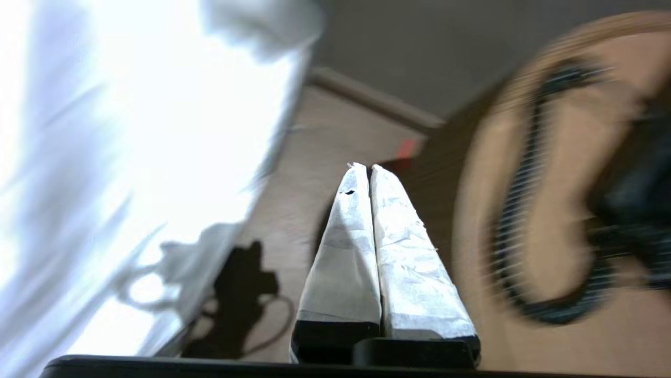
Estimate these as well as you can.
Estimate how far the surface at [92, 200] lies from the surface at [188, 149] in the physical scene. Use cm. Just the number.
5.1
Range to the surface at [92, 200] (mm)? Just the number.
165
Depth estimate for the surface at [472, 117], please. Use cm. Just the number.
23.7
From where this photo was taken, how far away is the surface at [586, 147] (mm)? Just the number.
231
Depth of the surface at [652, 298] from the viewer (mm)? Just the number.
262
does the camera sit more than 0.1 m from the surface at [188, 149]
yes
